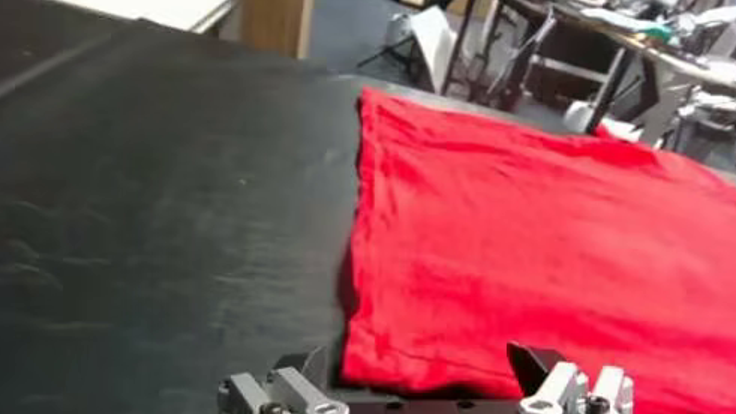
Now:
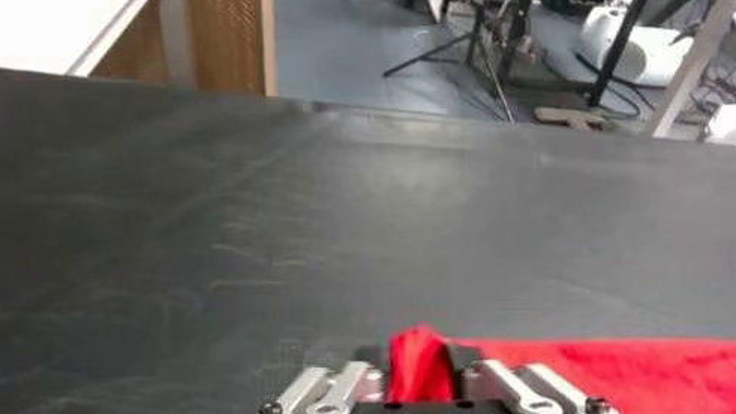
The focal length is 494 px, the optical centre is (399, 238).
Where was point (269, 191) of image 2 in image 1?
[306, 98]
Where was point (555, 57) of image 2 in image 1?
hidden
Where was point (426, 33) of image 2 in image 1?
hidden
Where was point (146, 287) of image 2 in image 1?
[240, 116]
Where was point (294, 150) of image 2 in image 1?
[322, 86]
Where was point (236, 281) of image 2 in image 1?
[287, 124]
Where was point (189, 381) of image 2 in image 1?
[264, 148]
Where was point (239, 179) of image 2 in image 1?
[289, 91]
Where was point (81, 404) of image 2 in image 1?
[213, 142]
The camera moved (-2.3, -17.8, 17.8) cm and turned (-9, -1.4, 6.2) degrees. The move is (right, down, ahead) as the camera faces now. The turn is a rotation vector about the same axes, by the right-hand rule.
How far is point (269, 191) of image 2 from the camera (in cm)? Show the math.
Same point in image 1: (306, 98)
Lens distortion: small
Corrected for the turn = (306, 98) rotated by (9, 1.4, -6.2) degrees = (294, 22)
Parallax in y = 22 - 191 = -169 px
Pixels from centre = 22 - 238 = -216 px
Depth = (focal length · move down - pixels from centre · move ahead) / parallax = (494 · (-17.8) - (-216) · 17.8) / (-169) = (-8793.2 - (-3844.8)) / (-169) = -4948.4 / (-169) = 29.3 cm
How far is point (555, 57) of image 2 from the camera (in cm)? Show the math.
Same point in image 1: hidden, so can't triangulate
Estimated depth ≈ 268.5 cm
